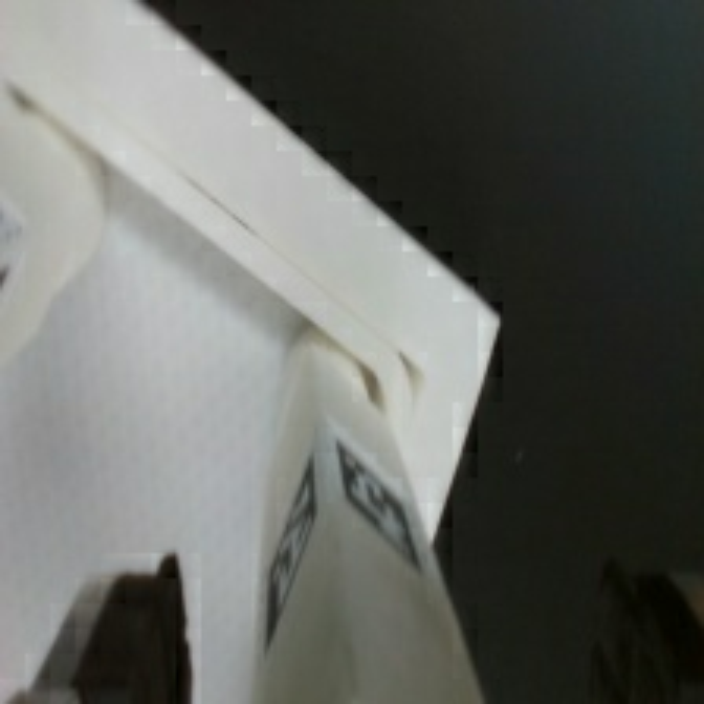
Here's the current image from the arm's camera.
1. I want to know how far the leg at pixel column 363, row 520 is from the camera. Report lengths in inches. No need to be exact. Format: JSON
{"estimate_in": 4}
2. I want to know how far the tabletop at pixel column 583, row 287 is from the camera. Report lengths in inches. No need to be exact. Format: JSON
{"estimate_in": 8}
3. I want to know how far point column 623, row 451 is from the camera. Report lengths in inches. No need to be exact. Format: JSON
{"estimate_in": 9}
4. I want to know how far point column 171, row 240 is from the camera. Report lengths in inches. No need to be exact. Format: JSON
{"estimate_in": 7}
